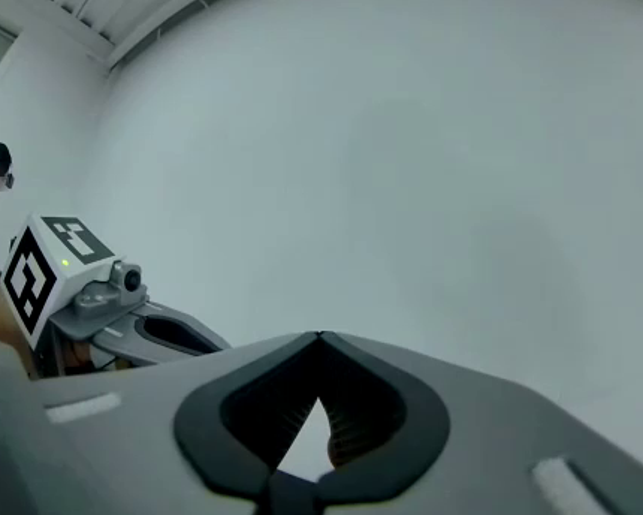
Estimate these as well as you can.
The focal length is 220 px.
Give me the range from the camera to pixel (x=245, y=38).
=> I'd estimate 65.0 cm.
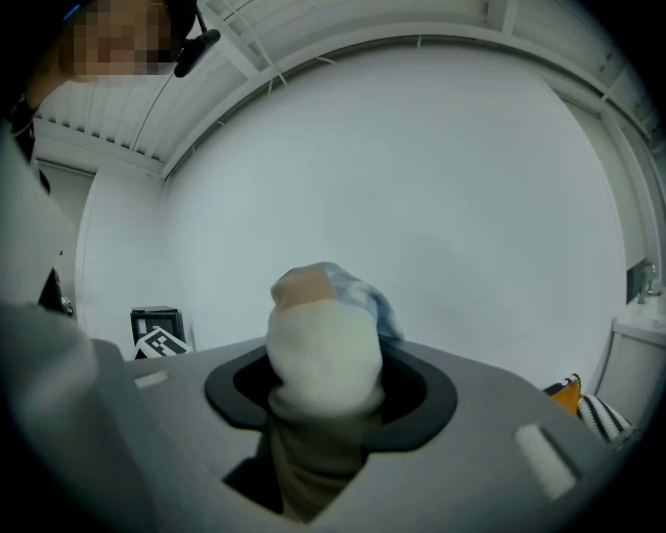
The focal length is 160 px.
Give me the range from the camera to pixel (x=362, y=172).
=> I'd estimate 53.5 cm.
